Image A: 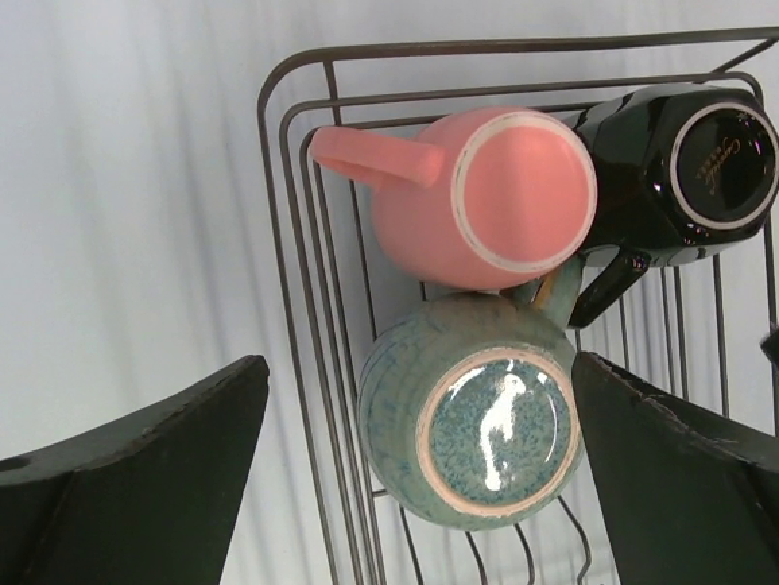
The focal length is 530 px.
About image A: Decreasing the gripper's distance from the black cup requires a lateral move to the right.
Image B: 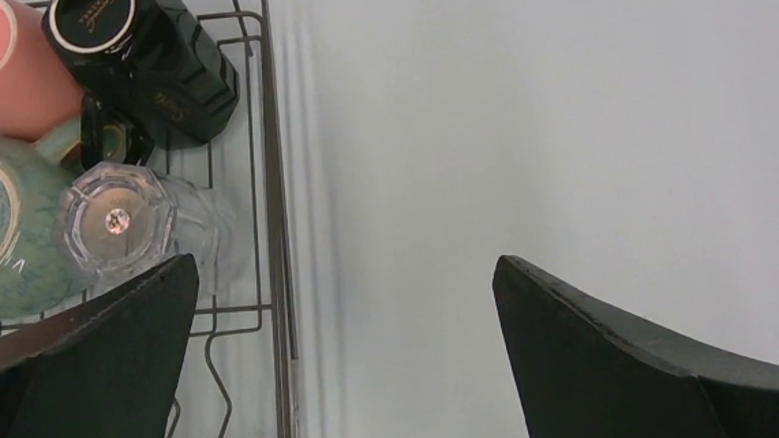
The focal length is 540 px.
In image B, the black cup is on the left.
